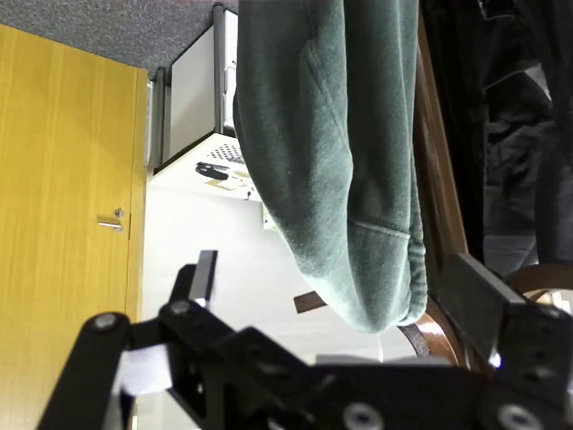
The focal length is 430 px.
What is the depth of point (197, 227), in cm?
223.3
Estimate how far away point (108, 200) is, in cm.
205.2
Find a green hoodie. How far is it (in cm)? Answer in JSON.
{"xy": [316, 199], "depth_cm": 23.8}
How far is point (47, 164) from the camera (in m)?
1.957
